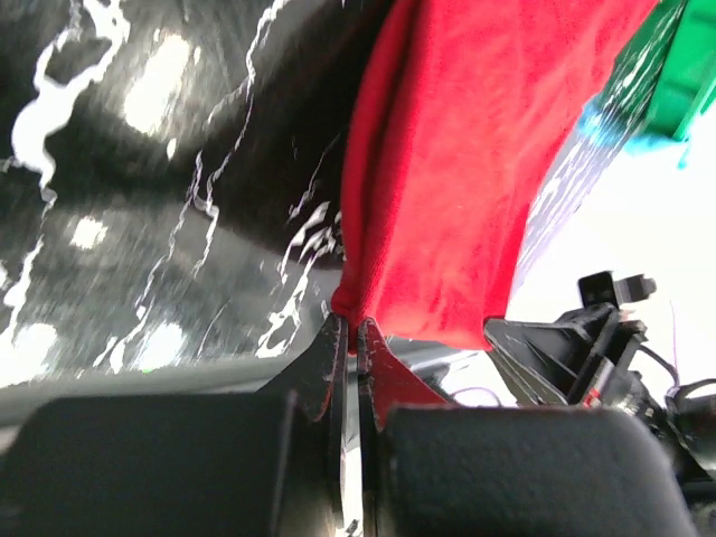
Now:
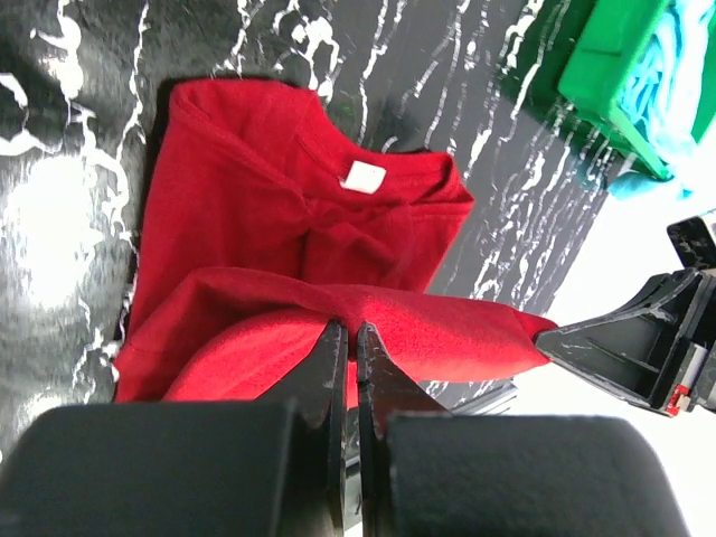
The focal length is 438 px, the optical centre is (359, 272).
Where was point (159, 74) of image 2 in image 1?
out of view
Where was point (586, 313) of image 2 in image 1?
[567, 273]
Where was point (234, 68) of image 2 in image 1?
out of view
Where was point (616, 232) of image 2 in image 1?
[607, 198]
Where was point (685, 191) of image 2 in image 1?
[683, 162]
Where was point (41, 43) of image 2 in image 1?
out of view
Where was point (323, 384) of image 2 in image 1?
on the gripper
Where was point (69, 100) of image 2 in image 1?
out of view
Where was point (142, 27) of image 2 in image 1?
out of view
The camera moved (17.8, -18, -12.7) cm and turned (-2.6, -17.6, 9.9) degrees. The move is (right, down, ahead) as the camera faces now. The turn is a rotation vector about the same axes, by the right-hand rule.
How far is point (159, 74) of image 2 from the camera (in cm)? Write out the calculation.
In image 1: out of view, so can't triangulate
Estimated depth ≈ 19.3 cm
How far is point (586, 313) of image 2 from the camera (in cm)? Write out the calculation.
In image 1: (567, 273)
Lens distortion: small
With the camera's turn undone = (567, 273) rotated by (2.6, 17.6, -9.9) degrees = (762, 193)
Disparity in x = 762 - 586 = 176 px
Pixels from centre = 762 - 359 = 403 px
Depth = (focal length · move right - pixels from centre · move ahead) / disparity = (438 · 17.8 - 403 · (-12.7)) / 176 = (7796.4 - (-5118.1)) / 176 = 12914.5 / 176 = 73.4 cm
